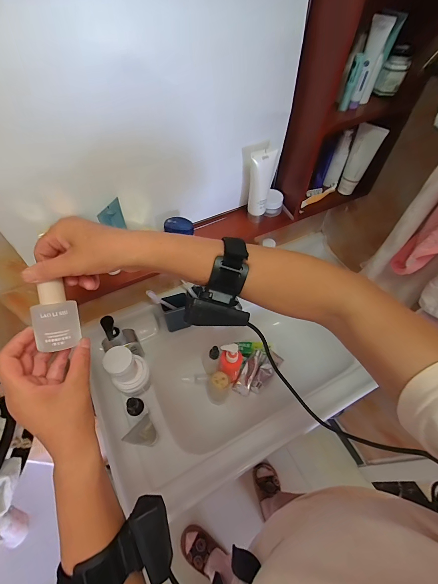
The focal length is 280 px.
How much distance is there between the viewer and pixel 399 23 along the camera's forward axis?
1.537 ft

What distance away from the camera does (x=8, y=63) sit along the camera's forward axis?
324 millimetres

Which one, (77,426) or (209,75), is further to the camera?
(209,75)

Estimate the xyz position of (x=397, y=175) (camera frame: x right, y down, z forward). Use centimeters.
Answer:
(39.8, -26.1, 62.8)

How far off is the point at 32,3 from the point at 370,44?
48.8 cm

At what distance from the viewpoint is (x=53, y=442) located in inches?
10.21

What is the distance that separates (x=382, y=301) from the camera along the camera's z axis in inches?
10.63

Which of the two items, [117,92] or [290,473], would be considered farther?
[290,473]

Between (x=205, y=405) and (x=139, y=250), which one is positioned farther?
(x=205, y=405)

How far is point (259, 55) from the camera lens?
0.434m

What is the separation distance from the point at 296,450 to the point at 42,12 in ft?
4.928

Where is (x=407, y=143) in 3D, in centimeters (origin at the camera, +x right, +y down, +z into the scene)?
(40.8, -32.3, 61.0)

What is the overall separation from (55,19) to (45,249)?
0.265m

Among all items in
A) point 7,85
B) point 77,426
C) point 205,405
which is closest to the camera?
point 77,426

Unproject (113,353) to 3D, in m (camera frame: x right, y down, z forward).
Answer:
(-0.228, 0.132, 0.608)

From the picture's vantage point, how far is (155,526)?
0.277m

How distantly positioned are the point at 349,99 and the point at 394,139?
0.672 ft

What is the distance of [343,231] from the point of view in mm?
882

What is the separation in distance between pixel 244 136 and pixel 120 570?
24.30 inches

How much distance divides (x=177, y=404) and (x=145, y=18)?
828 millimetres

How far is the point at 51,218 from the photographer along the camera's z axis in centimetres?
46.3

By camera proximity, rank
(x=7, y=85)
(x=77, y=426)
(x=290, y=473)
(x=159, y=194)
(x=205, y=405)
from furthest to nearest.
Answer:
(x=290, y=473) > (x=205, y=405) > (x=159, y=194) > (x=7, y=85) > (x=77, y=426)

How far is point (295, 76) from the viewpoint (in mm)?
470
